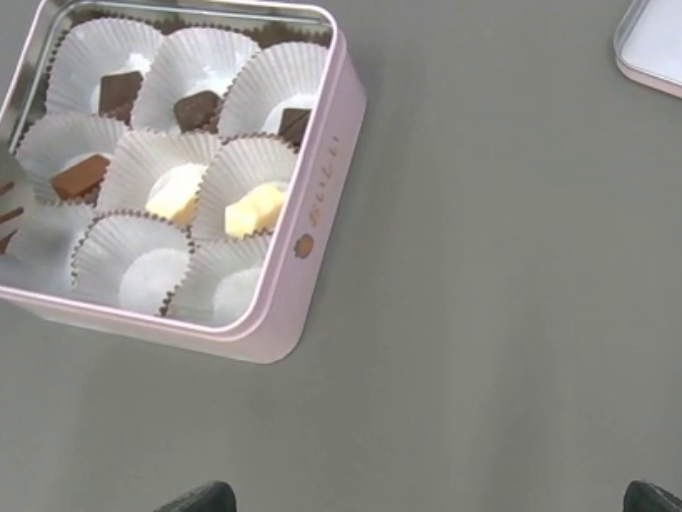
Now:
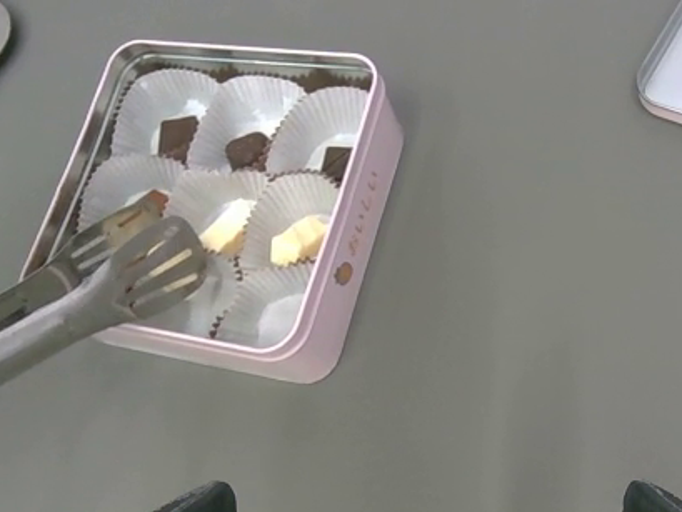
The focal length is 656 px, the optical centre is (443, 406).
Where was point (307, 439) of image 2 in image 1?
[267, 422]
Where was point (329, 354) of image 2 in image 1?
[289, 332]
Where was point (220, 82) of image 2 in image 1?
[166, 34]
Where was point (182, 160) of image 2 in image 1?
[126, 121]
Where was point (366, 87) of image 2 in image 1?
[325, 43]
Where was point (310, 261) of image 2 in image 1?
[268, 232]
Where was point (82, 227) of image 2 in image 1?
[15, 193]
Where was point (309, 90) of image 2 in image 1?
[263, 46]
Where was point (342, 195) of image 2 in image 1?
[301, 161]
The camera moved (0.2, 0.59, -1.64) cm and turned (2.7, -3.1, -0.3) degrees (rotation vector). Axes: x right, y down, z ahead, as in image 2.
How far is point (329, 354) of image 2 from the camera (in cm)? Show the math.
Same point in image 1: (289, 332)
Lens distortion: small
Without the rotation = (289, 332) rotated by (-2.7, 3.1, 0.3) degrees = (327, 363)
Shift in y = 363 - 354 = 9 px, too small to triangulate
Depth by eye ≈ 36.5 cm
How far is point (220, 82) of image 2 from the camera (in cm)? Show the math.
Same point in image 1: (166, 34)
Lens distortion: small
Without the rotation = (166, 34) rotated by (-2.7, 3.1, 0.3) degrees = (215, 80)
Shift in x = 215 - 220 = -5 px, too small to triangulate
Depth by eye ≈ 41.3 cm
